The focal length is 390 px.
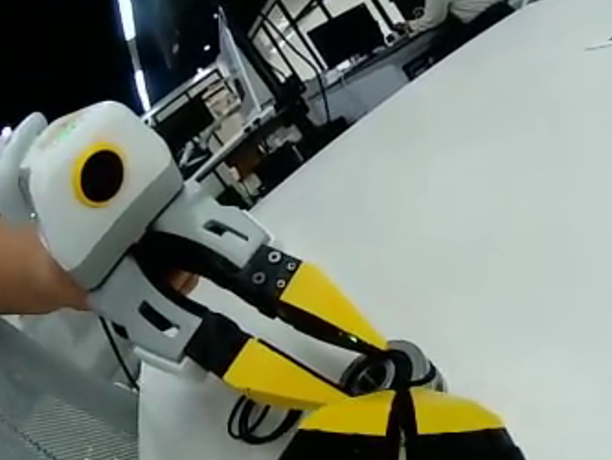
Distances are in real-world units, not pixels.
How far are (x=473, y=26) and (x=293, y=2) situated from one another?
136.03 inches

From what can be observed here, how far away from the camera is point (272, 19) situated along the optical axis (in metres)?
4.838

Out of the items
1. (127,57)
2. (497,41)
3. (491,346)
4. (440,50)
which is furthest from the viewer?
(127,57)

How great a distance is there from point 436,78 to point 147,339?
0.669 meters

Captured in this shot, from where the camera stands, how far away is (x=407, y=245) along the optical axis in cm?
25.0

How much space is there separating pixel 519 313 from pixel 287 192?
0.496 m

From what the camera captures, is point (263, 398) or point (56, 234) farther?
point (263, 398)

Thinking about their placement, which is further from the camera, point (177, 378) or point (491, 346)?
point (177, 378)

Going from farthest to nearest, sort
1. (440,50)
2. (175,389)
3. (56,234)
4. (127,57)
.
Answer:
(127,57) → (440,50) → (175,389) → (56,234)

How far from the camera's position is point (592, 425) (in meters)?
0.083

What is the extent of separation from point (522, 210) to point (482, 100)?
258 millimetres

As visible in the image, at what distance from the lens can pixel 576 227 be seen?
153 millimetres

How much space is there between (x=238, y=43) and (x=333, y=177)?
470mm

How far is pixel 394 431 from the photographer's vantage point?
89 mm

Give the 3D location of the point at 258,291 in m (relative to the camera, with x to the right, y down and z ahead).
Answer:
(-0.021, 0.026, 0.163)

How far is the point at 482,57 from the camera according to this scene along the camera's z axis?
1.900 ft

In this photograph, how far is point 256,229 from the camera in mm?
180

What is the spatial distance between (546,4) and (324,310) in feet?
3.200

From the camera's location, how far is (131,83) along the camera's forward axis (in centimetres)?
421.9

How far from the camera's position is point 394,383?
13.4 cm

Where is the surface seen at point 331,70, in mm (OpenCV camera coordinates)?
(156, -1158, 2682)

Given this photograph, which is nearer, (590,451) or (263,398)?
(590,451)

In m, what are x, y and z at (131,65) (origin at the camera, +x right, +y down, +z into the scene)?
(-2.128, -1.825, 3.939)
